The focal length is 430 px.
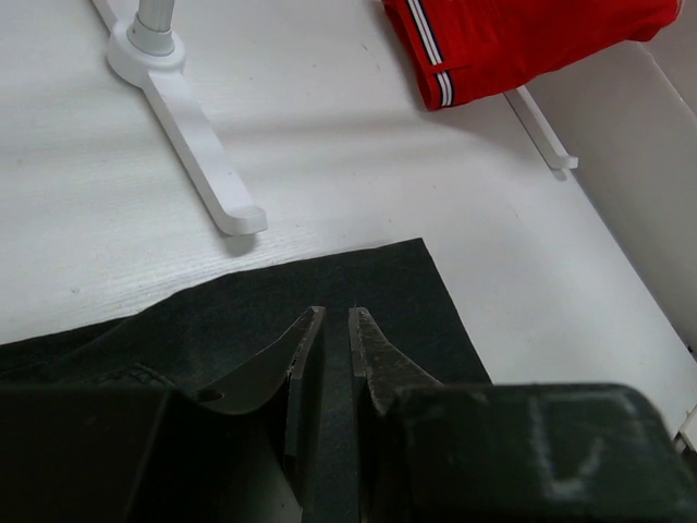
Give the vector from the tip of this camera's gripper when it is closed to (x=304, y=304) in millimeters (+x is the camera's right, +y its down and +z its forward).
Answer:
(-26, 9, 139)

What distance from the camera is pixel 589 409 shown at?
0.108 ft

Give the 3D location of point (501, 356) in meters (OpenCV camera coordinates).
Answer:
(0.147, 0.087, 0.416)

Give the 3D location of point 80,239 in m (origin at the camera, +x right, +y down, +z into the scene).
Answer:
(-0.183, -0.019, 0.285)

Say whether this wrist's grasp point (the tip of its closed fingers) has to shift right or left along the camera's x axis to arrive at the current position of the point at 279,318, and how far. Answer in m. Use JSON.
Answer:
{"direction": "left", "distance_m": 0.040}

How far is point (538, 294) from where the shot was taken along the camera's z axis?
0.484m

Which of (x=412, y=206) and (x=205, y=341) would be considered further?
(x=412, y=206)

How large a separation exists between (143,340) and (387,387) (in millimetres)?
202

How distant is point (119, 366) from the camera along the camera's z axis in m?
0.231

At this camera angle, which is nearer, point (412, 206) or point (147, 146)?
point (147, 146)

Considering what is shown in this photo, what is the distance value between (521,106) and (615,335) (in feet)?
1.151

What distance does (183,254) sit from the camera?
31.4cm

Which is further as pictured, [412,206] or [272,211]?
[412,206]

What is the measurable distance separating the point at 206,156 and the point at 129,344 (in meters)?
0.164

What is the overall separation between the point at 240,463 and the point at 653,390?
601 mm

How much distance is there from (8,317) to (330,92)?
1.179 ft

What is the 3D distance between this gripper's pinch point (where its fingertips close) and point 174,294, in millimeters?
141

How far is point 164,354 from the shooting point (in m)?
0.232

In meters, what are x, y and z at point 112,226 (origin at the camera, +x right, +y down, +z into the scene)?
(-0.169, -0.029, 0.299)

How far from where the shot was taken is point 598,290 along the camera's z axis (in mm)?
543

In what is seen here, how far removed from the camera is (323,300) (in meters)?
0.302

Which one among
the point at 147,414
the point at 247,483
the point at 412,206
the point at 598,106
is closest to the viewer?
the point at 147,414

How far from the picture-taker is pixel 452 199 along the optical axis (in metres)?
0.484

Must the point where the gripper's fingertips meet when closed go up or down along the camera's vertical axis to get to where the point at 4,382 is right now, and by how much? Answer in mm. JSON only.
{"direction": "down", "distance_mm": 47}

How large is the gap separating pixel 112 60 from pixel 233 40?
13.3cm

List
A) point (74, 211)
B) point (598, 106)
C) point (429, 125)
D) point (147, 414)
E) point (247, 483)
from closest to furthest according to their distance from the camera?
point (147, 414), point (247, 483), point (74, 211), point (429, 125), point (598, 106)

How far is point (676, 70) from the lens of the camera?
558mm
